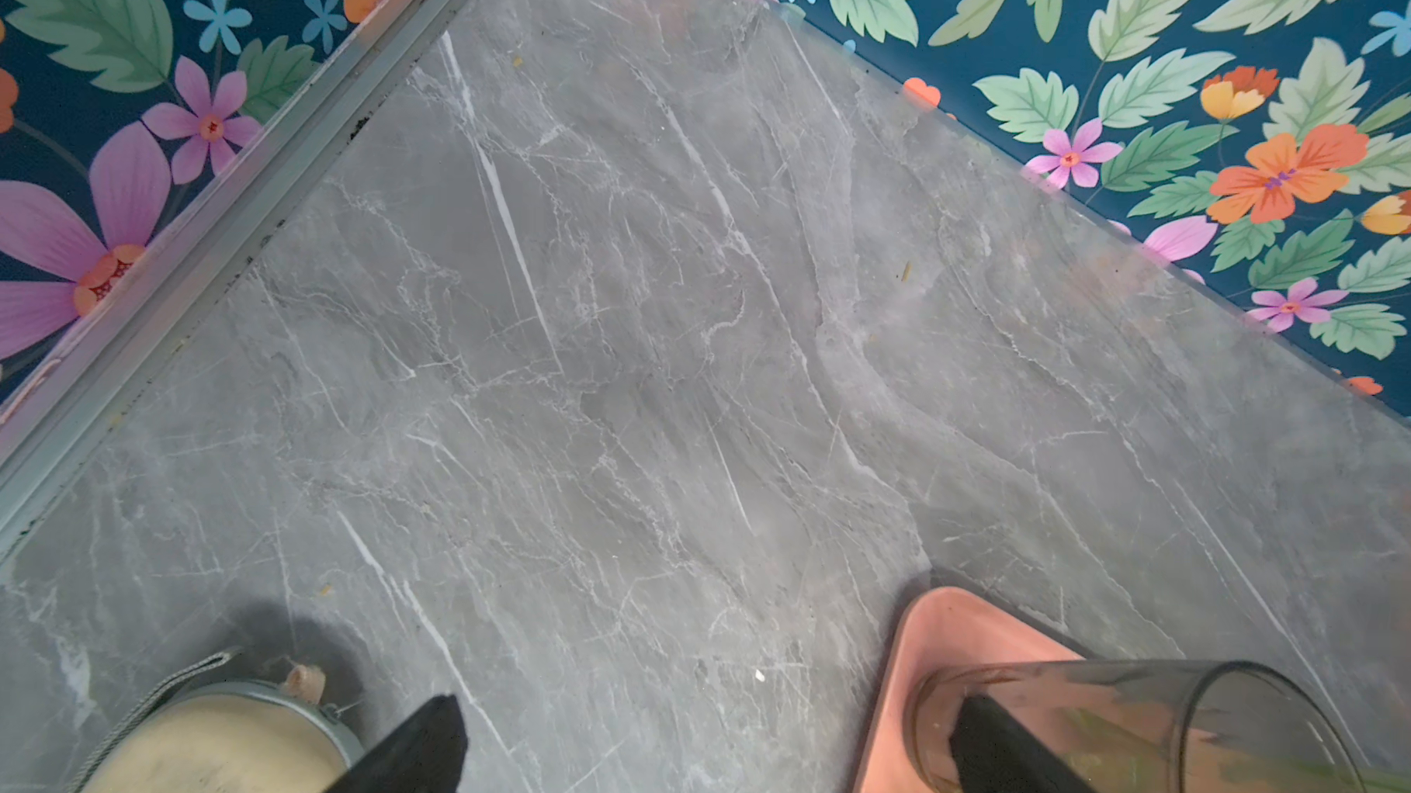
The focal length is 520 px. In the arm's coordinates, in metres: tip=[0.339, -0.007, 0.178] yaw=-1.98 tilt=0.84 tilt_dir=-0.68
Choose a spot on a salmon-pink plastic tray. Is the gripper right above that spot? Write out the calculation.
Salmon-pink plastic tray: pixel (955, 629)
Where the gripper would land: (620, 661)
Offset right in the picture ≈ 0.182 m
Offset up in the picture ≈ 0.012 m
Picture right, in the arm's axes = (cos(yaw), sin(yaw)) = (cos(-1.98), sin(-1.98)) = (-0.398, -0.917)
Picture up, in the arm's axes = (-sin(yaw), cos(yaw)) = (0.917, -0.398)
Move = offset right × picture right + offset up × picture up = 0.182 × (-0.398, -0.917) + 0.012 × (0.917, -0.398) = (-0.061, -0.172) m
New position = tip + move = (0.339, -0.007) + (-0.061, -0.172) = (0.278, -0.179) m
Distance to move = √((-0.061)² + (-0.172)²) = 0.182 m
Lined up (within 0.02 m)? 0.182 ≥ 0.02, so no
